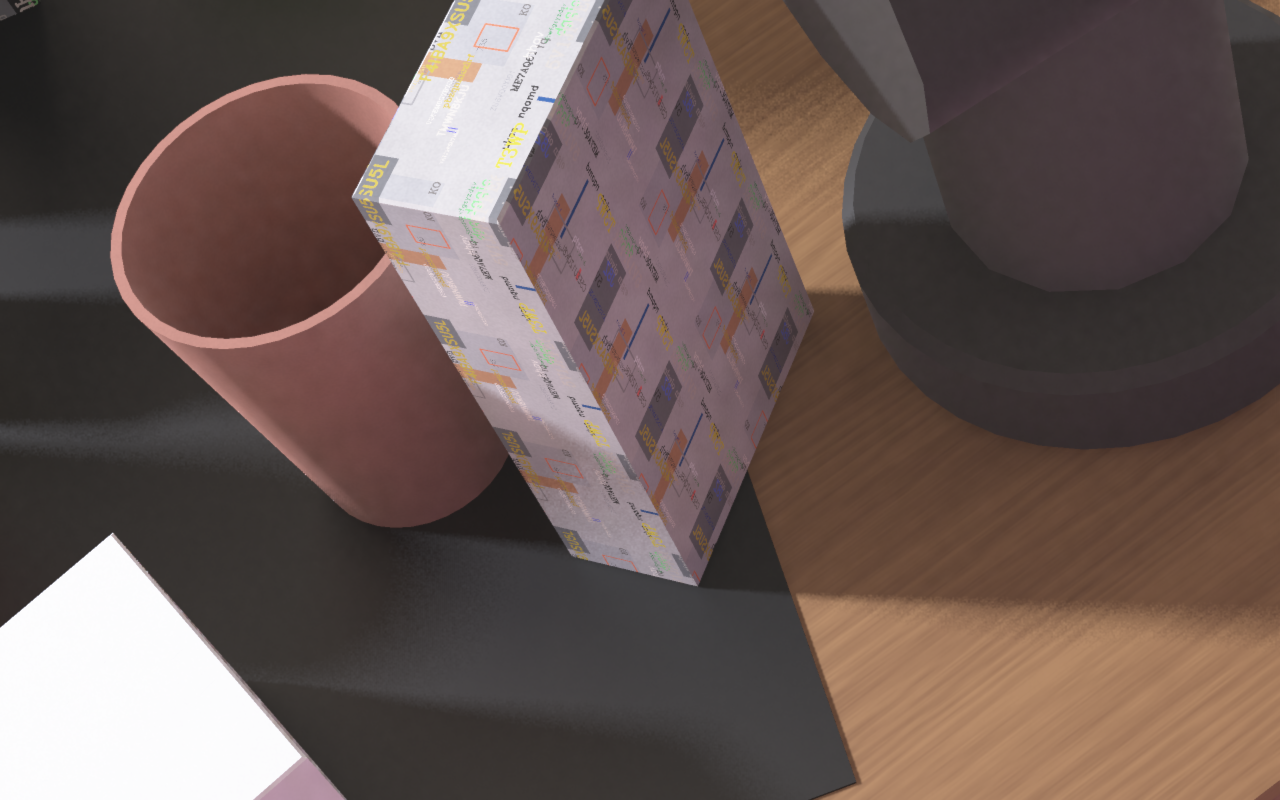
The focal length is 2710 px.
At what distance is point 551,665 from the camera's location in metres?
0.728

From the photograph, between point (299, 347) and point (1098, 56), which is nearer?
point (1098, 56)

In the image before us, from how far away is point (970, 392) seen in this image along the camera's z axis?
2.336 feet

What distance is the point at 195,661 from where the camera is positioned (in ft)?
2.154

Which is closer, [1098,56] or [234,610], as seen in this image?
[1098,56]

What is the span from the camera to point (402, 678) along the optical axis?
739 mm

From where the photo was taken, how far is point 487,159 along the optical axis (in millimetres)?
603

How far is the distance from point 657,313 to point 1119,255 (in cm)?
12.0

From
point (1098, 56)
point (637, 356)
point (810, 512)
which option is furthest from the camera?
point (810, 512)

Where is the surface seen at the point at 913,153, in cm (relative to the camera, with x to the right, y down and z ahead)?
(7.5, -6.8, 74.3)

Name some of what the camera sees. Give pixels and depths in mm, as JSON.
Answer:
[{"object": "cup", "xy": [276, 259], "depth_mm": 753}]

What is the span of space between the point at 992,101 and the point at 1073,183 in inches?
1.43

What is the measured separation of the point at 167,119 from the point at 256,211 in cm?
15.2

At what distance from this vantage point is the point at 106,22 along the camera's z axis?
0.912 metres

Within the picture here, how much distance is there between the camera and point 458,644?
0.740m

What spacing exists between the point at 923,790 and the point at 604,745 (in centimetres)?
8.7

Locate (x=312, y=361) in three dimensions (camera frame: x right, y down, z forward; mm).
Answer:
(-82, -10, 678)

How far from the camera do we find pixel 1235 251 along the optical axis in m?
0.697
